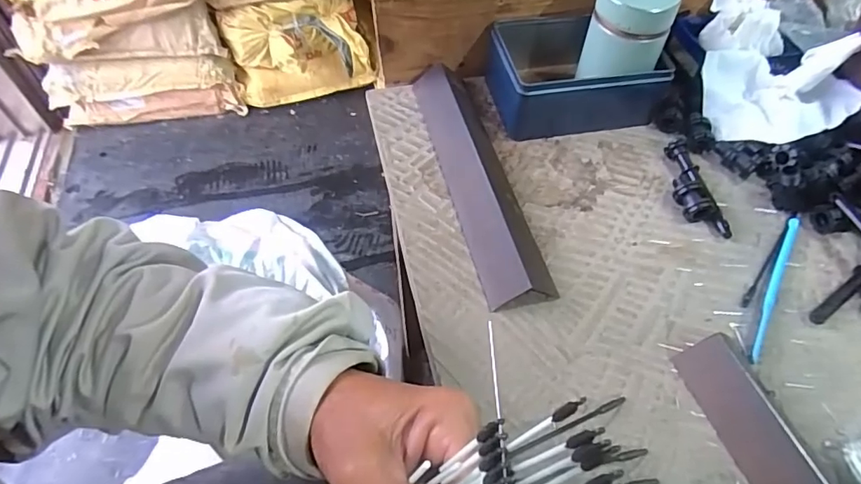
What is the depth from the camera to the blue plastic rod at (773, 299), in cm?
37.5
